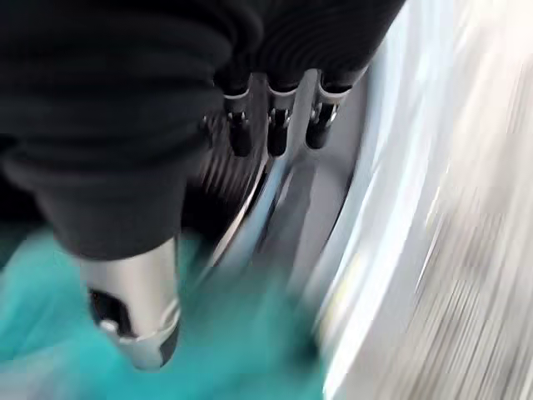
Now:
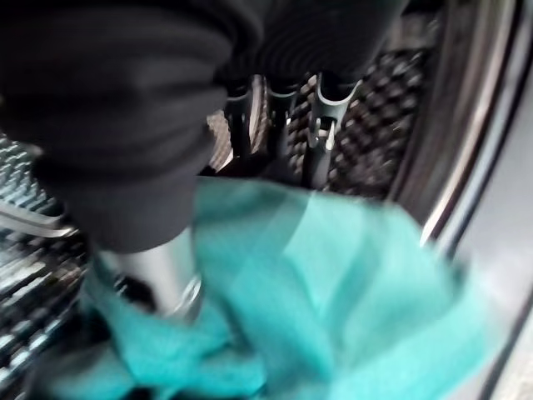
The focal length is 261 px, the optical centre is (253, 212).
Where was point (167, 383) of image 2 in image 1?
out of view
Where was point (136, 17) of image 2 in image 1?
on the gripper
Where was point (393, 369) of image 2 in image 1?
out of view
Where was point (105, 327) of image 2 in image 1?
on the gripper
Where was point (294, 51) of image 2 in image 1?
on the gripper
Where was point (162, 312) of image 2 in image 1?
moved
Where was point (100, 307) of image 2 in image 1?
on the gripper
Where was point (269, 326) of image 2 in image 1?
out of view
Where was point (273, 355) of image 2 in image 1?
out of view
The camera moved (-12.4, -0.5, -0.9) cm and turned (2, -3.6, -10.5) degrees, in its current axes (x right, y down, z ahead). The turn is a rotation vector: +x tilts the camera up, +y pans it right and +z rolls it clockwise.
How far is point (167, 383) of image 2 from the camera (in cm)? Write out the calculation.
In image 1: out of view, so can't triangulate
Depth by eye ~ 7.6 cm
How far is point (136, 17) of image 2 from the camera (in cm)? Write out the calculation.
In image 1: it moves with the camera, so can't triangulate
Depth by eye ~ 3.8 cm
